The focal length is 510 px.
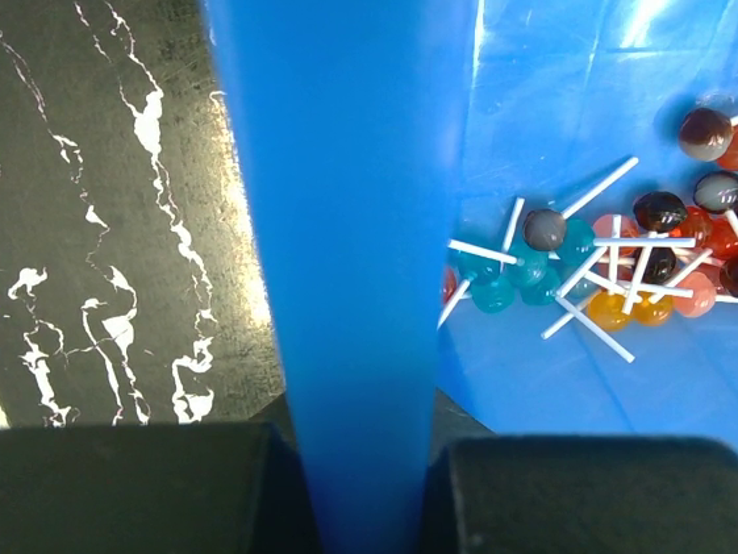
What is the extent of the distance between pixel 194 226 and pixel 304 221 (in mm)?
234

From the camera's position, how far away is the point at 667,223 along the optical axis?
0.17 m

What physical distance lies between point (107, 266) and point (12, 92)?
84 millimetres

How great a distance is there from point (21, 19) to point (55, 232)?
3.59 inches

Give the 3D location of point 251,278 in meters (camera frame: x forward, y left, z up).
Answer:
(0.268, 0.061, -0.001)

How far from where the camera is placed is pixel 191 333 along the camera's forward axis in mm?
278

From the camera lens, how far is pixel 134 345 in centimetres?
27.7

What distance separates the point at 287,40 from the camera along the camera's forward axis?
2.9cm

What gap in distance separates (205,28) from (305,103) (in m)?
0.22

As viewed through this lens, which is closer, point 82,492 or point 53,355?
point 82,492

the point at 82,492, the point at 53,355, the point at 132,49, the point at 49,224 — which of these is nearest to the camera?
the point at 82,492

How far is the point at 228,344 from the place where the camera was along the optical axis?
28.3 cm

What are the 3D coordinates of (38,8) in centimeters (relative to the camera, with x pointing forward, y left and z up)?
(20.8, 13.3, 10.8)

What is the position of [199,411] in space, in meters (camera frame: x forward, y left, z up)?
(0.300, 0.099, -0.078)

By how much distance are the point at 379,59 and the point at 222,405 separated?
0.30 metres

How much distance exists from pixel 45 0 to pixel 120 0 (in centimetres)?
2.8

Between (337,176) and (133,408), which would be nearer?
(337,176)

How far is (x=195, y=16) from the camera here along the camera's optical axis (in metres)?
0.22

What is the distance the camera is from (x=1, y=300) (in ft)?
0.84

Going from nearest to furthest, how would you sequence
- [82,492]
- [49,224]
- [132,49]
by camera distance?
[82,492] < [132,49] < [49,224]

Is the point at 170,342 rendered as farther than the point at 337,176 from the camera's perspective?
Yes

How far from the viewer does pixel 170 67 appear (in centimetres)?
22.2

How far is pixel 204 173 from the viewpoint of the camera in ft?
0.80
